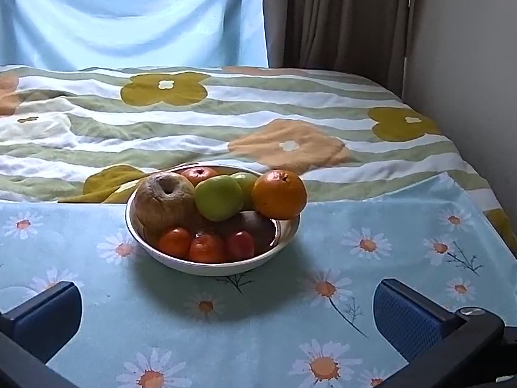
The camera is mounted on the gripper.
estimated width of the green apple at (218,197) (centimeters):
5.1
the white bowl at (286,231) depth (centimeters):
51.1
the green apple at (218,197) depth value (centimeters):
48.9
